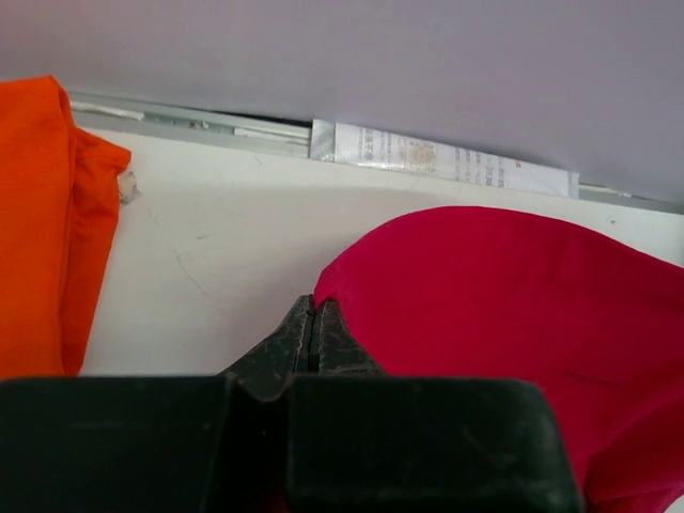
- Please report the distance between the lens and the surface at (x=647, y=141). (in centimetres)
- about 42.4cm
- Which is farther out, the surface at (x=401, y=478) or the surface at (x=608, y=59)?
- the surface at (x=608, y=59)
- Estimate depth: the surface at (x=245, y=367). (in centimetres)
- about 8.6cm
- distance from camera to the surface at (x=616, y=110) in centimetres?
- about 37.5cm
- how far the surface at (x=616, y=110) from the surface at (x=221, y=203)
(in centimetres)
- about 36.0cm
